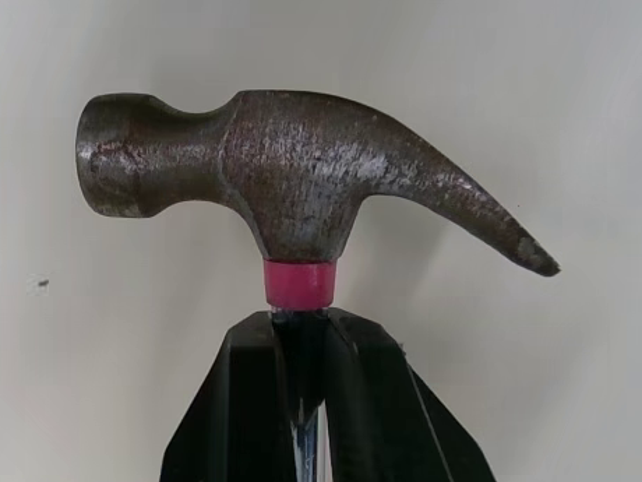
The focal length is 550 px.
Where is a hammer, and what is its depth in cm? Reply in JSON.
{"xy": [292, 176], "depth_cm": 8.4}
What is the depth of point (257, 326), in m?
0.088
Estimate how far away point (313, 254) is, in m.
0.090
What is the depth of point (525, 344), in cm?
12.5
